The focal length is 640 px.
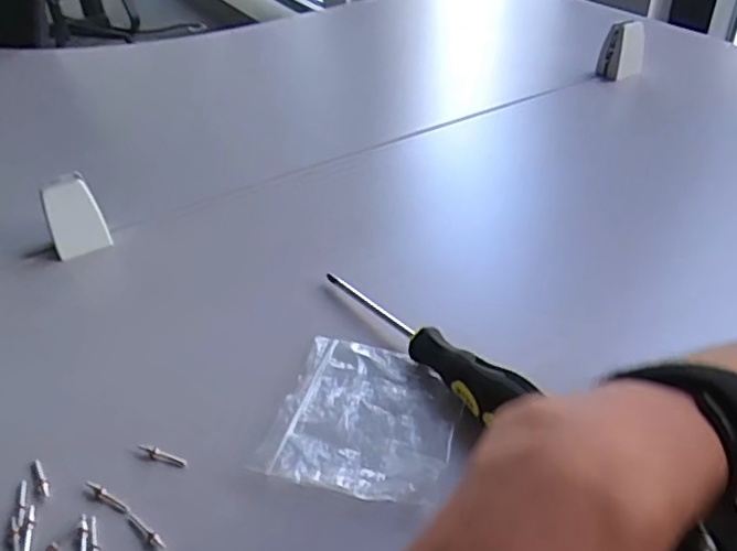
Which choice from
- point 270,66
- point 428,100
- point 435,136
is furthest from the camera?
point 428,100

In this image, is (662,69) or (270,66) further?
(270,66)

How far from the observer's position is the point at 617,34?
0.720 m

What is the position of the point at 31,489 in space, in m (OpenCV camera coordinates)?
(-0.179, 0.114, 0.341)

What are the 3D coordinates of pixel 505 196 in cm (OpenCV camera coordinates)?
(17.1, -9.8, 80.0)

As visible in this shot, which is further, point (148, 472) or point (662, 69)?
point (662, 69)

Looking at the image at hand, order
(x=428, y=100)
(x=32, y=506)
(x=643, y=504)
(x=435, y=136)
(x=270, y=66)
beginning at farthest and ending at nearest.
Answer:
(x=428, y=100)
(x=270, y=66)
(x=435, y=136)
(x=32, y=506)
(x=643, y=504)

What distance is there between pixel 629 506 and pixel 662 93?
684 millimetres

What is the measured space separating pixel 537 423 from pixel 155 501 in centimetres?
23.3

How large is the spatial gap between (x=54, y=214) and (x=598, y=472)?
0.455m

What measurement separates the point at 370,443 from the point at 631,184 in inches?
22.64

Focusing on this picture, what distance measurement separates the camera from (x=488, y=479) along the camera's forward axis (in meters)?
0.174

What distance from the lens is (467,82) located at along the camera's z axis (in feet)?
4.583

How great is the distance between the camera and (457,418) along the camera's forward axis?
0.368 metres

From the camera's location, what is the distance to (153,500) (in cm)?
33.5

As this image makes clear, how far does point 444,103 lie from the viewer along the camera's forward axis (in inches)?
59.04

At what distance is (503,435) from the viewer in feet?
0.610

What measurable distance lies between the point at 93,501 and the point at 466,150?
1.770 feet

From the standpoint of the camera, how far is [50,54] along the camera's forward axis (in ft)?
3.299

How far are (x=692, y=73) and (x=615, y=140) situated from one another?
0.113 m

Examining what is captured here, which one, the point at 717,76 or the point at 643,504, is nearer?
the point at 643,504

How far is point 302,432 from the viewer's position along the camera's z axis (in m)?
0.362

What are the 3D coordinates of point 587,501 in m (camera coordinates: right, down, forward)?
(0.054, 0.056, 0.159)
